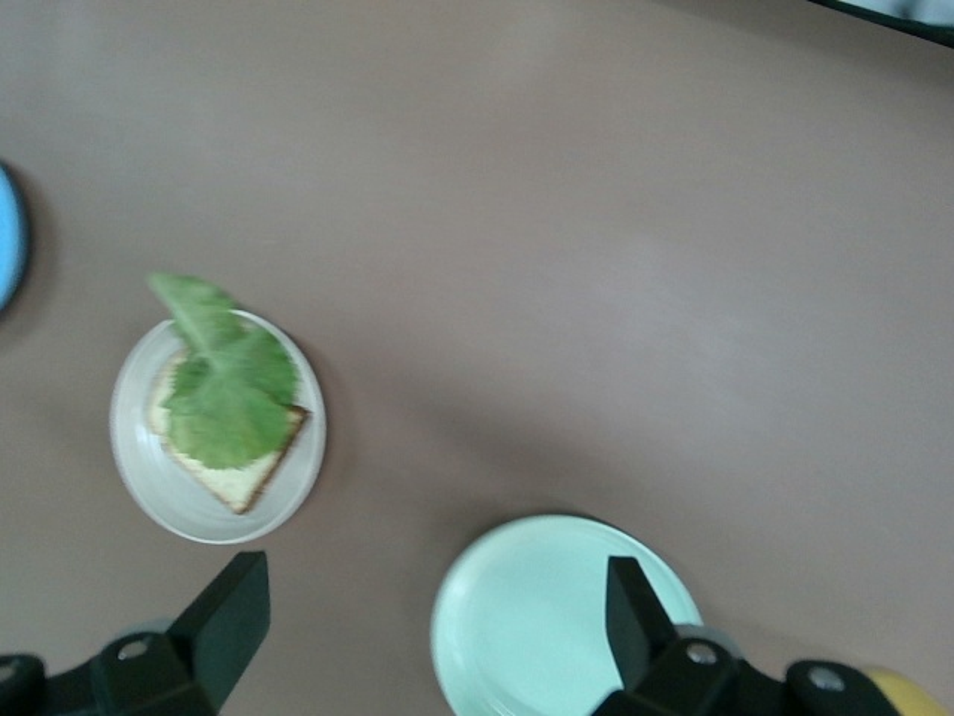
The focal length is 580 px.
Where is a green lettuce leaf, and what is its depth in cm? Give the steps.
Pixel: (236, 376)
Endpoints: (219, 288), (238, 467)
Span in the image = √((238 − 219)² + (467 − 288)²) = 180 px
Physical span ≈ 15.8 cm
Distance = focal length × physical span ÷ span in the image = 580 × 15.8 ÷ 180 = 50.9 cm
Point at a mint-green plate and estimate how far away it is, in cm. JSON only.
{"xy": [517, 634], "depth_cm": 44.7}
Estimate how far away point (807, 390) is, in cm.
41.5
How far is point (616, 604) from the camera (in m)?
0.136
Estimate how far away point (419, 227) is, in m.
0.474
